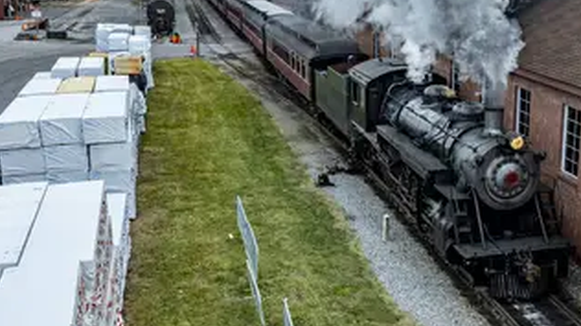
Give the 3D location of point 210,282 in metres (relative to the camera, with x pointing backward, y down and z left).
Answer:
(-13.77, 2.23, 1.47)

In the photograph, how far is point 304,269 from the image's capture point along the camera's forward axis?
14.1 m

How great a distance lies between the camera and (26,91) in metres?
19.2

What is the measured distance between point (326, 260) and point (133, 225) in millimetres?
4815

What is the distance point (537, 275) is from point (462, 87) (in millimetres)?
7719

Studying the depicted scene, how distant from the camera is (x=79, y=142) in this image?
1547 cm

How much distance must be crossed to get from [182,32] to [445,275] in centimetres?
4172

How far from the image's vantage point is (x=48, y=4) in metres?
73.9

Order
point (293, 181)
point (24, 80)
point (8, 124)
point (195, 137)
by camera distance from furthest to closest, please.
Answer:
point (24, 80), point (195, 137), point (293, 181), point (8, 124)

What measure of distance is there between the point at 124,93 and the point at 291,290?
749 centimetres

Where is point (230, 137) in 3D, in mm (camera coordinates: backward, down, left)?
(-23836, -864, 1933)

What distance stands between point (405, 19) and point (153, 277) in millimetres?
8005

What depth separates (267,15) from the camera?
114 ft

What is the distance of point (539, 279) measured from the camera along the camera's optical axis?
12293mm

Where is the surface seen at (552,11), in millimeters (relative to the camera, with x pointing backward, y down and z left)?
(-16866, -3729, -6484)

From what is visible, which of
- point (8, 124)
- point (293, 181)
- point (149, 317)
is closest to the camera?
point (149, 317)

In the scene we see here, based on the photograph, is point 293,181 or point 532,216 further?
point 293,181

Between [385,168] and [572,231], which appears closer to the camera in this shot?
[572,231]

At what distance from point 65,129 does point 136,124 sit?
6.99 meters

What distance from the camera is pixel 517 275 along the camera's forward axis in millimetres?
12341

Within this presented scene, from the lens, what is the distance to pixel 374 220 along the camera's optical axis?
16368mm

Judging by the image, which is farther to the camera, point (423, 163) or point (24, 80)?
point (24, 80)

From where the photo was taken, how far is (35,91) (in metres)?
19.2
